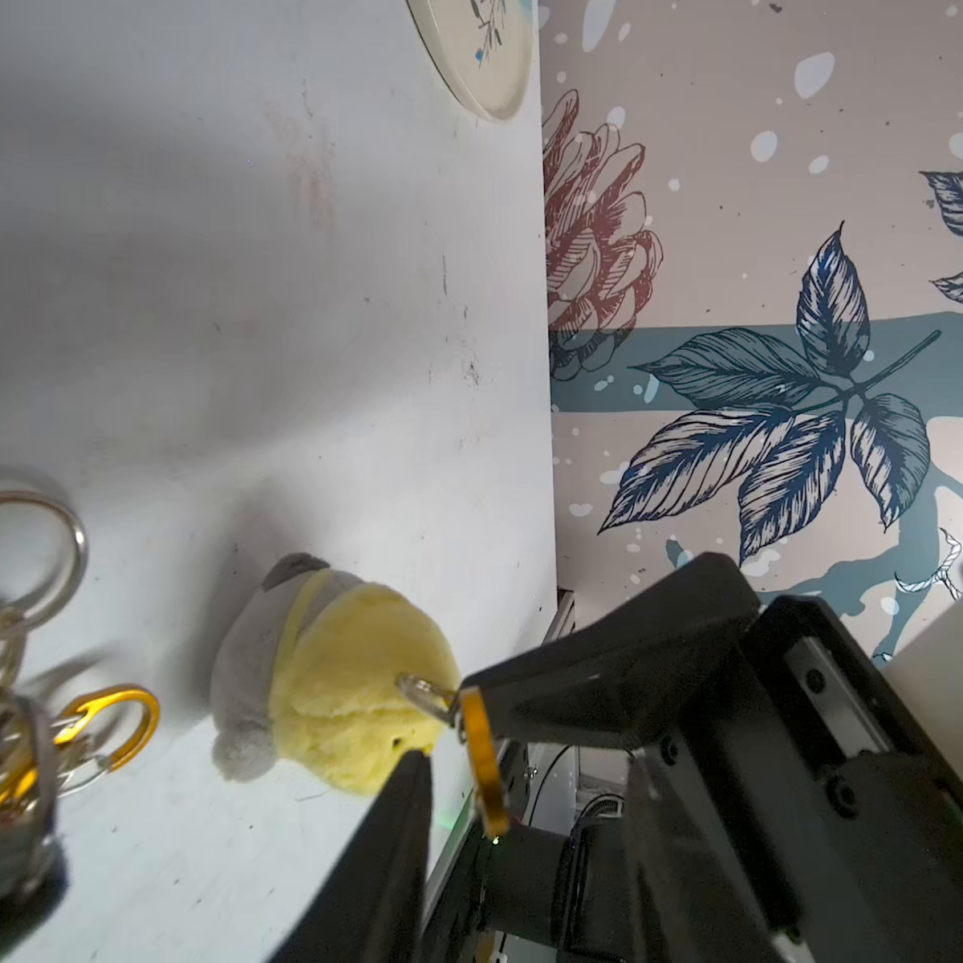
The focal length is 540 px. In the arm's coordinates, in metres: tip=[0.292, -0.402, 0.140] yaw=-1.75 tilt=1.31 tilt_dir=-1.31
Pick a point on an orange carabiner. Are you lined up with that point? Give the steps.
Orange carabiner: at (481, 767)
Where the gripper would land if it went straight down: (40, 689)
Error right in the image: about -0.003 m
Error up in the image: about 0.002 m
Image right, in the arm's axes = (cos(yaw), sin(yaw)) = (cos(-1.75), sin(-1.75)) = (-0.178, -0.984)
Image up, in the arm's axes = (-sin(yaw), cos(yaw)) = (0.984, -0.178)
Move = error right * image right + error up * image up = -0.003 * (-0.178, -0.984) + 0.002 * (0.984, -0.178) = (0.003, 0.003) m
Target = tip + move = (0.292, -0.402) + (0.003, 0.003) = (0.295, -0.399) m
Length of the move = sqrt(0.003^2 + 0.003^2) = 0.004 m
Lined up (within 0.02 m)? 0.004 < 0.02, so yes
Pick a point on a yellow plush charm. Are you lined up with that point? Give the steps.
Yellow plush charm: at (339, 683)
Where the gripper would land if it went straight down: (40, 689)
Error right in the image: about 0.030 m
Error up in the image: about -0.003 m
Image right, in the arm's axes = (cos(yaw), sin(yaw)) = (cos(-1.75), sin(-1.75)) = (-0.178, -0.984)
Image up, in the arm's axes = (-sin(yaw), cos(yaw)) = (0.984, -0.178)
Move = error right * image right + error up * image up = 0.030 * (-0.178, -0.984) + (-0.003) * (0.984, -0.178) = (-0.008, -0.029) m
Target = tip + move = (0.292, -0.402) + (-0.008, -0.029) = (0.284, -0.431) m
Length of the move = sqrt((-0.008)^2 + (-0.029)^2) = 0.030 m
Lined up (within 0.02 m)? 0.030 >= 0.02, so no
